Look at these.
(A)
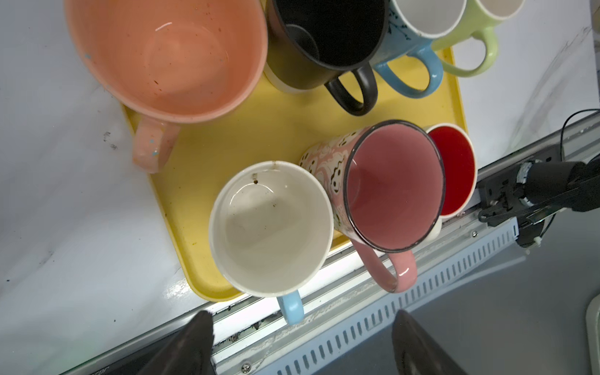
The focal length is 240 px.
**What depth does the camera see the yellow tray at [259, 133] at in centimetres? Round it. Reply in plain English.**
The yellow tray at [259, 133] appears at a camera distance of 26 cm.

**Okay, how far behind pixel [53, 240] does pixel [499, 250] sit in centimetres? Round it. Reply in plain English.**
The extra depth of pixel [499, 250] over pixel [53, 240] is 18 cm.

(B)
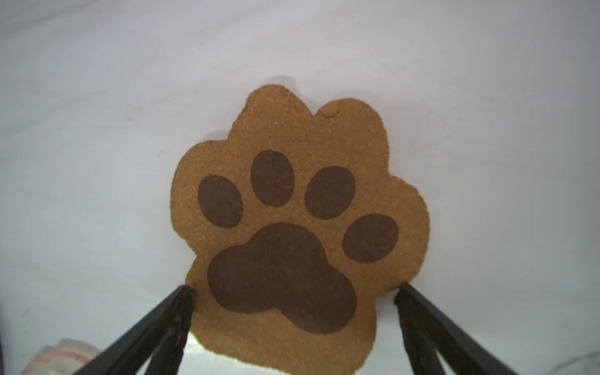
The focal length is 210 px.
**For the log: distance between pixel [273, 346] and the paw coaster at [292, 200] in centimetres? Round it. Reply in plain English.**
The actual distance between pixel [273, 346] and the paw coaster at [292, 200] is close to 6 cm.

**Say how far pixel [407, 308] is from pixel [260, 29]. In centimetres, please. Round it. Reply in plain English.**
The estimated distance from pixel [260, 29] to pixel [407, 308] is 14 cm.

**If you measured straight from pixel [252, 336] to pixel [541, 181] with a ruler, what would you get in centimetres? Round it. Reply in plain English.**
The real-world distance between pixel [252, 336] and pixel [541, 181] is approximately 14 cm.

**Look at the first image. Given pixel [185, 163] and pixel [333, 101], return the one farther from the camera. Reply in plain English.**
Comparing how far pixel [185, 163] and pixel [333, 101] are from the camera, the farther is pixel [333, 101].

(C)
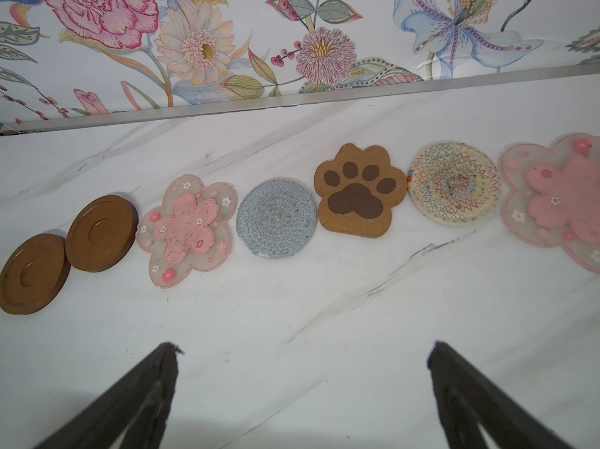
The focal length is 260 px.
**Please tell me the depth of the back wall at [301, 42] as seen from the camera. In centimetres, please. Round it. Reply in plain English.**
The distance between the lens and the back wall at [301, 42] is 36 cm.

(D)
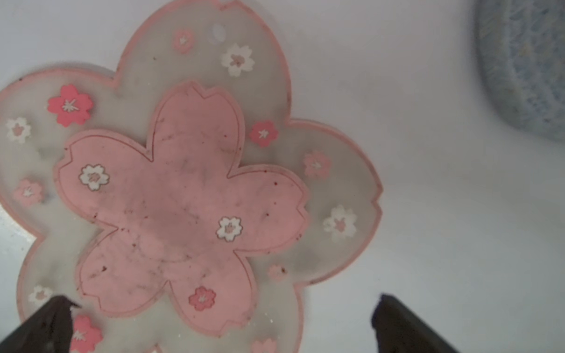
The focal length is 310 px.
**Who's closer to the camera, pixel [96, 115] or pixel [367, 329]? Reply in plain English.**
Of pixel [367, 329] and pixel [96, 115], the one nearer the lens is pixel [96, 115].

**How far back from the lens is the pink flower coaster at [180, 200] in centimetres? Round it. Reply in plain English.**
The camera is separated from the pink flower coaster at [180, 200] by 12 cm.

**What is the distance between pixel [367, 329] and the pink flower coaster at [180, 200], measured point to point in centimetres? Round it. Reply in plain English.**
The pink flower coaster at [180, 200] lies at a distance from pixel [367, 329] of about 10 cm.

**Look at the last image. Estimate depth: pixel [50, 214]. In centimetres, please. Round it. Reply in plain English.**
The distance between the lens and pixel [50, 214] is 11 cm.

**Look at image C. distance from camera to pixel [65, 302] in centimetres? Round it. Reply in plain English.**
Looking through the camera, pixel [65, 302] is about 36 cm away.

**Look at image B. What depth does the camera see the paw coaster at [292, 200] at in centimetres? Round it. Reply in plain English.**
The distance from the camera to the paw coaster at [292, 200] comes out to 9 cm.

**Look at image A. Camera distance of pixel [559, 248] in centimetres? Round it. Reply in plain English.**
The range from the camera to pixel [559, 248] is 44 cm.

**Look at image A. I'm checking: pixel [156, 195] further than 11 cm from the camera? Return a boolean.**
True

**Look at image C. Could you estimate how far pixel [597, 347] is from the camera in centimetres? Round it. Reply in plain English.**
From the lens, pixel [597, 347] is about 24 cm away.

